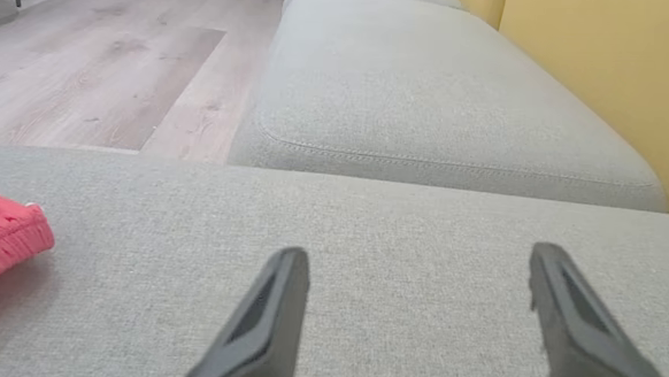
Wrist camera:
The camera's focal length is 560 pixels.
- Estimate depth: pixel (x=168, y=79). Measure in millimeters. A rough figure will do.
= 1783
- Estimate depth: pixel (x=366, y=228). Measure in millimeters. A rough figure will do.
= 399
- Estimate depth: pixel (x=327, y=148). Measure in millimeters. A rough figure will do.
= 640
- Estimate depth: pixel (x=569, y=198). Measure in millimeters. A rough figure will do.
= 659
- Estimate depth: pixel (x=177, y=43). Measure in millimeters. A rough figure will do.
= 2168
